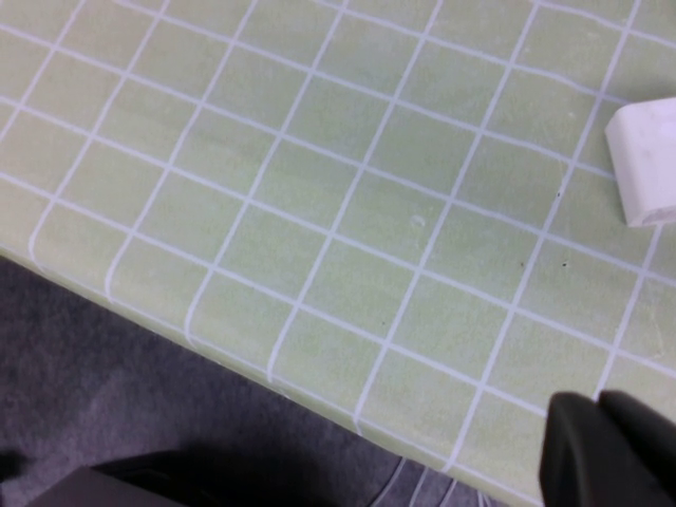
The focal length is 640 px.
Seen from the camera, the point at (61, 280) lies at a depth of 0.372 m.
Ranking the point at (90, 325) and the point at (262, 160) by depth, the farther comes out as the point at (90, 325).
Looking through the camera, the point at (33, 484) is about 1.128 m away.
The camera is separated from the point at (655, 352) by 0.317 m.
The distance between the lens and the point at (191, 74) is 0.379 m.
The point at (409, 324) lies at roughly 0.334 m from the camera.
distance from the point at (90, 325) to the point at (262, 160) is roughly 0.927 m
